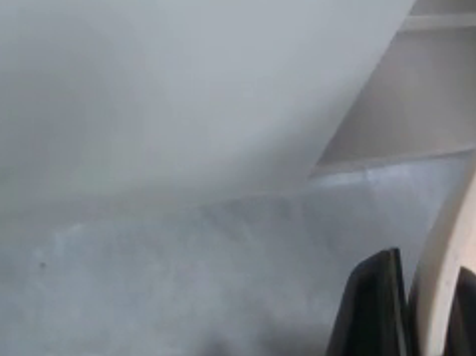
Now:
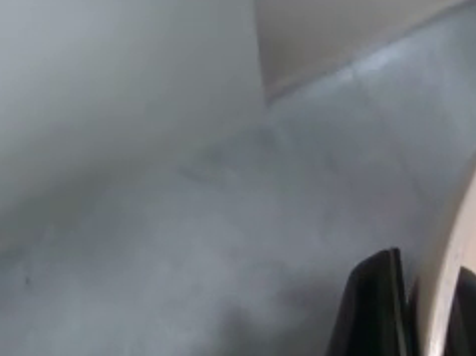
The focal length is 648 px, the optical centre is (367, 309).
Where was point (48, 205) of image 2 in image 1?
[112, 207]
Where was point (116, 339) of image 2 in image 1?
[106, 337]
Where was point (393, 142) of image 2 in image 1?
[383, 239]
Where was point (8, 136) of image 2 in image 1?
[145, 147]
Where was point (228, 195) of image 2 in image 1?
[238, 243]
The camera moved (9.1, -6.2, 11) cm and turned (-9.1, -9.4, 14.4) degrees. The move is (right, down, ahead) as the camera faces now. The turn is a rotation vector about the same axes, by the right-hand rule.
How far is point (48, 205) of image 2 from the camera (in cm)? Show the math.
Same point in image 1: (112, 207)
Lens distortion: small
With the camera's turn undone = (112, 207) rotated by (9.1, 9.4, -14.4) degrees = (193, 160)
Disparity in x = 193 − 48 = 145 px
Pixels from centre = 193 − 367 = -174 px
Depth = (focal length × move right − pixels from centre × move ahead) / disparity = (648 × 9.1 − (-174) × 11) / 145 = (5896.8 − (-1914)) / 145 = 7810.8 / 145 = 53.9 cm
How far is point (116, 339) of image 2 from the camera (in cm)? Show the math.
Same point in image 1: (106, 337)
Lens distortion: small
With the camera's turn undone = (106, 337) rotated by (9.1, 9.4, -14.4) degrees = (224, 284)
Disparity in x = 224 − 116 = 108 px
Pixels from centre = 224 − 367 = -143 px
Depth = (focal length × move right − pixels from centre × move ahead) / disparity = (648 × 9.1 − (-143) × 11) / 108 = (5896.8 − (-1573)) / 108 = 7469.8 / 108 = 69.2 cm
